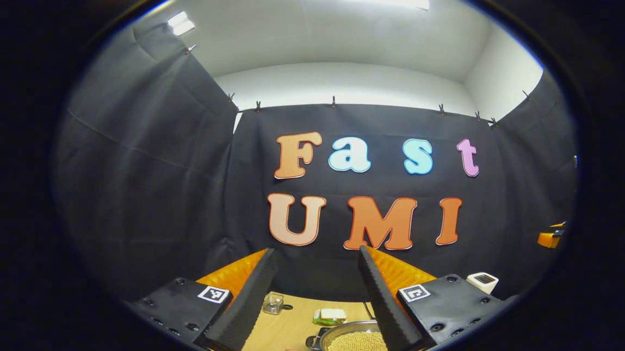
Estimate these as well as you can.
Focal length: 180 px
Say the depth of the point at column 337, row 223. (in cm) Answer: That's 80.7 cm.
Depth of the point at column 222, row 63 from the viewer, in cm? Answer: 198.9 cm or so.
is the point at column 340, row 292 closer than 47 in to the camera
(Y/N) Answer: Y
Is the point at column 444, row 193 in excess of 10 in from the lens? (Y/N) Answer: Y
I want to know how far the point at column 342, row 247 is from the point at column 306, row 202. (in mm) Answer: 318 mm
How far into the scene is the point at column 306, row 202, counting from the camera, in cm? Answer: Estimated at 85.9 cm.
